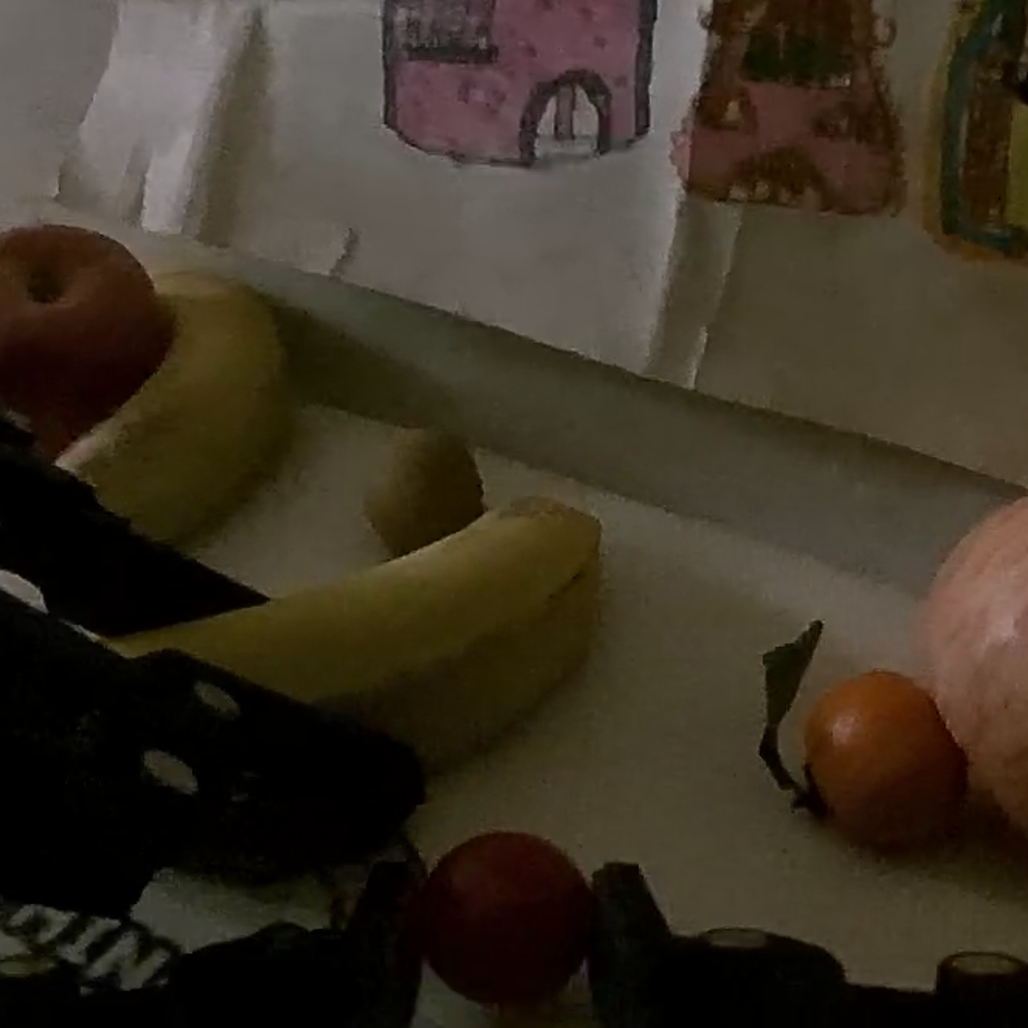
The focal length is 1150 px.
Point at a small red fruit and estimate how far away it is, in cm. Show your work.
Location: (503, 917)
Endpoints: (506, 831), (506, 1008)
Apparent span = 1008 − 831 = 177 px
Real span ≈ 2.3 cm
Distance = focal length × real span ÷ apparent span = 1150 × 2.3 ÷ 177 = 14.9 cm
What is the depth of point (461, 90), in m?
0.254
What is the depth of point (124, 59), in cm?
29.8
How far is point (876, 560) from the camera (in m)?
0.257
